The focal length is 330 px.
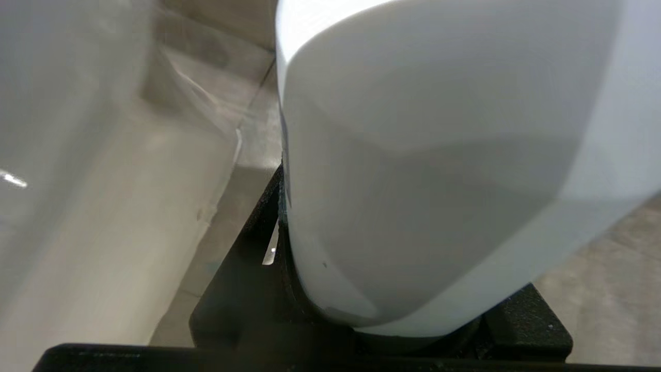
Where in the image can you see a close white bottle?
(424, 170)

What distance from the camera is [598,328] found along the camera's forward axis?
45.2 cm

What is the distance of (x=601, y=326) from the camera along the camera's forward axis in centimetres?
45.4

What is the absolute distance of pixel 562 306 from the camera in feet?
1.519
